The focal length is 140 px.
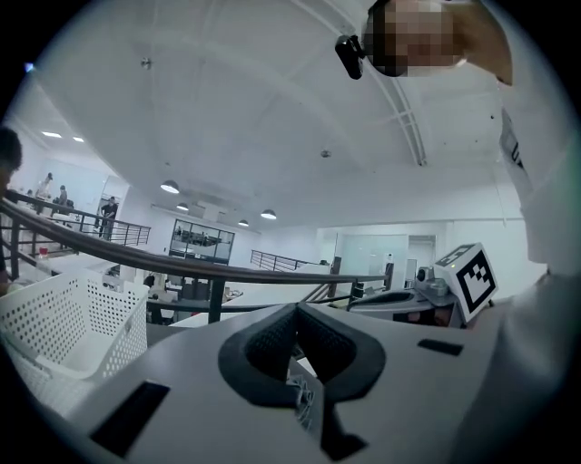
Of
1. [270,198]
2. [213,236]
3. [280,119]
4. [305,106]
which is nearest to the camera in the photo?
[305,106]

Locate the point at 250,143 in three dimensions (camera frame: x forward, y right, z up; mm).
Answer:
(2783, -958, 2081)

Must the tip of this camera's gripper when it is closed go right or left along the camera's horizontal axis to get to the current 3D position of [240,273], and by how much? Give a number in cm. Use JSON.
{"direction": "left", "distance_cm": 26.8}

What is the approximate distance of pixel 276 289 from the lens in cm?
249.4

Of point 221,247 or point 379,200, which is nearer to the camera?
point 379,200

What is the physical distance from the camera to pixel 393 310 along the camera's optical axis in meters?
0.128

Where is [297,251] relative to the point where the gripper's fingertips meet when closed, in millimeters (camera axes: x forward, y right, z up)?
(4831, 204, -621)

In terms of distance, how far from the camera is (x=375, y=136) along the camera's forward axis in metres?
2.045

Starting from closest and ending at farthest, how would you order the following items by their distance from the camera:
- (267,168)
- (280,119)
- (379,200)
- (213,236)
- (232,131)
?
(280,119), (232,131), (379,200), (267,168), (213,236)

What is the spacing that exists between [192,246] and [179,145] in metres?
4.666

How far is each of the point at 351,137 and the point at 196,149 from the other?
372.5 cm

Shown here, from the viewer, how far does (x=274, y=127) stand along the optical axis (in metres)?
2.326

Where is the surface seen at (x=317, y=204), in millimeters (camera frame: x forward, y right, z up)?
(4117, 792, 883)

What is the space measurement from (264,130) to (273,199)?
288.6 cm

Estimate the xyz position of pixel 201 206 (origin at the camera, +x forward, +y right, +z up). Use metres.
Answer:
(5.234, -3.886, 1.161)

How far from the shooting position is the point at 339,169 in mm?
3201

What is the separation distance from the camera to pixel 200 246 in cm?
587.1

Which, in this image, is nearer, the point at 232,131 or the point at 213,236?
the point at 232,131

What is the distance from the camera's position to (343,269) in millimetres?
4800

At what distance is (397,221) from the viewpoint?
248.4cm

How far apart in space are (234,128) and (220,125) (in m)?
0.330

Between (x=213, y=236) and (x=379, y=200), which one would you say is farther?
(x=213, y=236)

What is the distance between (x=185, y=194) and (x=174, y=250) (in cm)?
277.4

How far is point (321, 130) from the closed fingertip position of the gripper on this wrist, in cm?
299.4

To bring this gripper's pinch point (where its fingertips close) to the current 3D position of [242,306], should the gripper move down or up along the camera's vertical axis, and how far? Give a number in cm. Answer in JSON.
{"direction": "down", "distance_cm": 36.7}

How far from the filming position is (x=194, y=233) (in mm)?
5770

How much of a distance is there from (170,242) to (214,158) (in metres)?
5.000
